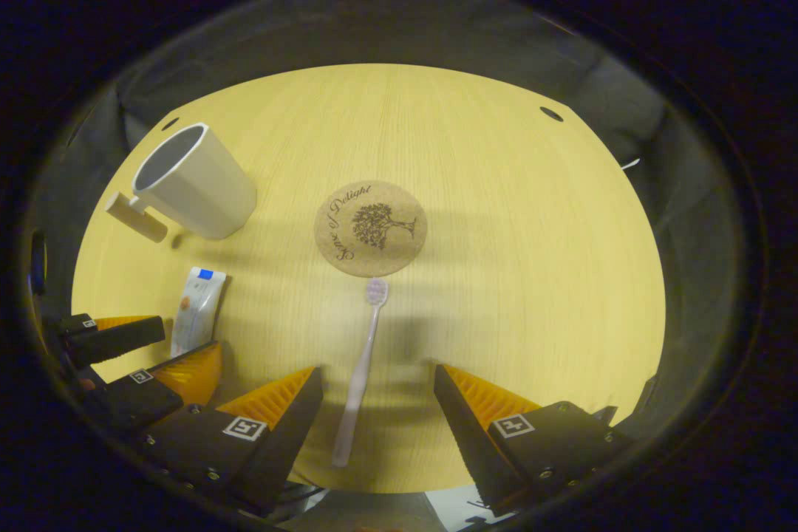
the depth at the toothbrush in centimeters? Tell me briefly.
Answer: The camera is 18.5 centimetres from the toothbrush.
Judging by the image, how wide do you think the round coaster is in centimeters? Tell me briefly.
Answer: 9.7 centimetres, roughly.
The white toothpaste tube — depth in centimeters? Tell me briefly.
Answer: I'd estimate 15.6 centimetres.
Which has the lower depth value, the round coaster or the white cup? Tell me briefly.
Answer: That would be the white cup.
How far off is the toothbrush @ [377, 289] from the round coaster @ [370, 226] in centimeters? Tell me briefly.
Answer: roughly 6.0 centimetres
